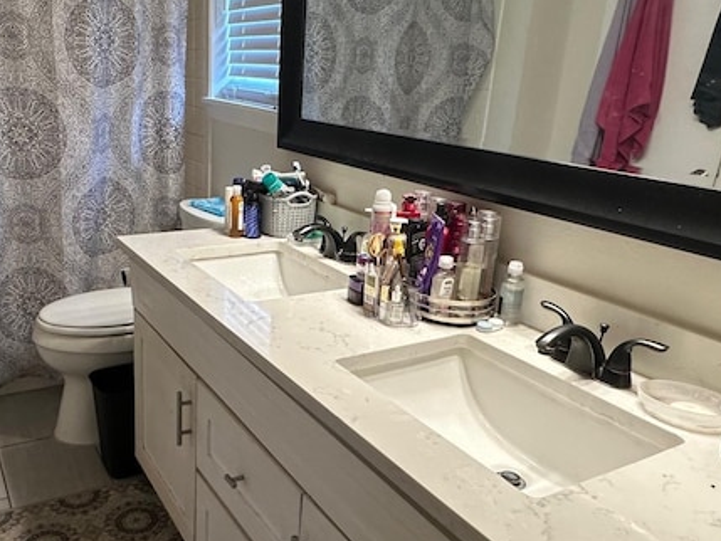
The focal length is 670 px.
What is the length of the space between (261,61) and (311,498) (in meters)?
1.62

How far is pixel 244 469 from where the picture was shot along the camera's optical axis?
124cm

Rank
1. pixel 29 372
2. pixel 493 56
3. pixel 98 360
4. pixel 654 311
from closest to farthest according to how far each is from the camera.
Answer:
pixel 654 311 → pixel 493 56 → pixel 98 360 → pixel 29 372

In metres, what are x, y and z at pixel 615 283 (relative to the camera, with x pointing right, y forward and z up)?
(0.42, 1.16, -0.02)

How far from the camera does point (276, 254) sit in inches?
69.9

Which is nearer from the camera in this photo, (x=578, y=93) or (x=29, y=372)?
(x=578, y=93)

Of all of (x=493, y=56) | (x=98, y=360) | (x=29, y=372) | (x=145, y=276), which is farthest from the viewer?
(x=29, y=372)

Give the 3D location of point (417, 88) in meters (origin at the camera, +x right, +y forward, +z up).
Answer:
(0.12, 1.50, 0.40)

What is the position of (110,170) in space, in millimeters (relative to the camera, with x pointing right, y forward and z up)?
(-941, 2461, 375)

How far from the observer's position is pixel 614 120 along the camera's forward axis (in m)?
1.11

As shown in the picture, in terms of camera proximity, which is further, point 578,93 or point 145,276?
point 145,276

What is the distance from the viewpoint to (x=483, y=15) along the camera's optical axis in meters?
1.34

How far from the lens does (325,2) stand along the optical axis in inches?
69.1

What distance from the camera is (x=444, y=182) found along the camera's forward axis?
55.3 inches

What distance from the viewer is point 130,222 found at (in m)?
2.56

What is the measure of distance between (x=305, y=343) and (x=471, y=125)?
561 mm

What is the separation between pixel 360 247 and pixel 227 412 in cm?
47

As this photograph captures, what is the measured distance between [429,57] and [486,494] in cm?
100

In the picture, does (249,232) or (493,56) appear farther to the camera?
(249,232)

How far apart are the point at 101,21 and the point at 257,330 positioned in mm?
1650

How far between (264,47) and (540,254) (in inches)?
51.9

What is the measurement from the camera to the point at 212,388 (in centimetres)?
134

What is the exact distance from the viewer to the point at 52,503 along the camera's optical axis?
1914 mm
